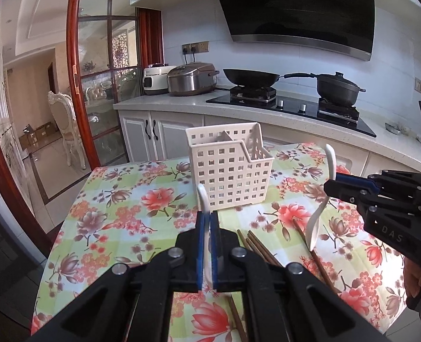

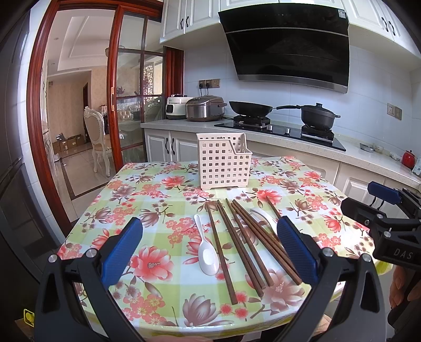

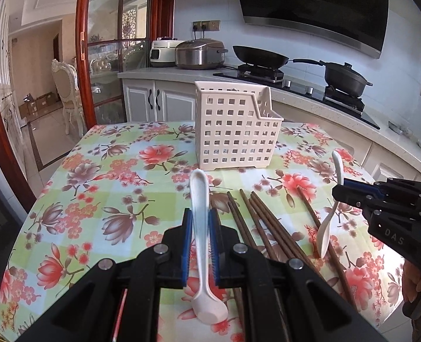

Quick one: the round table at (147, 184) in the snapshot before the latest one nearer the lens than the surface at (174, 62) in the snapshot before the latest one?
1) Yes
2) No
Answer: 1
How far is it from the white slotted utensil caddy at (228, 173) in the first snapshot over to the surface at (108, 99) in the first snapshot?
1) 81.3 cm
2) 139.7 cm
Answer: 2
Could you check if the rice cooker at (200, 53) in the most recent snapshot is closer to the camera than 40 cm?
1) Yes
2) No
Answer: 2
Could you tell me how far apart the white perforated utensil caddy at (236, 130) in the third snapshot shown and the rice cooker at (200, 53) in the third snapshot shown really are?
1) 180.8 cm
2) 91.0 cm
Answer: 2
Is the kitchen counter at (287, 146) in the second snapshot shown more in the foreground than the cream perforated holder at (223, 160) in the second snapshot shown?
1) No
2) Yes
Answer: 1
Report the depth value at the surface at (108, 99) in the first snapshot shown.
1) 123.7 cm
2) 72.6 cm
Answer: 1
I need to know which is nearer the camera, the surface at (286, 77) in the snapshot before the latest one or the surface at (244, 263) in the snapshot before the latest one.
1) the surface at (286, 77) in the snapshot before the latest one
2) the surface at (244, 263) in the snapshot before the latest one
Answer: 2
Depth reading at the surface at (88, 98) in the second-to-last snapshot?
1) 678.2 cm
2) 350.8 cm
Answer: 2
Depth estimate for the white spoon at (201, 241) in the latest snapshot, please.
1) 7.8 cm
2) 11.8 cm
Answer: 2
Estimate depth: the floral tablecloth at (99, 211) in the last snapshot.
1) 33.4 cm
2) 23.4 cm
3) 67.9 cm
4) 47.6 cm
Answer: 2
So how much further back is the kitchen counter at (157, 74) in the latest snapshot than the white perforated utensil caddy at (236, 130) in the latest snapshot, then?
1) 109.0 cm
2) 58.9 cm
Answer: 2
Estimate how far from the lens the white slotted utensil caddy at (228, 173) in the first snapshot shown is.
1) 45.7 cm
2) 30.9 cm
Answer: 2
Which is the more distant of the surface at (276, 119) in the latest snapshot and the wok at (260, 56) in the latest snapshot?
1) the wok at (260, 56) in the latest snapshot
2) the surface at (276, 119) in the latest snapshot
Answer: 1
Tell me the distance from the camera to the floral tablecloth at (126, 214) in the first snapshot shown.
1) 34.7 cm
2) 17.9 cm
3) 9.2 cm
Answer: 1
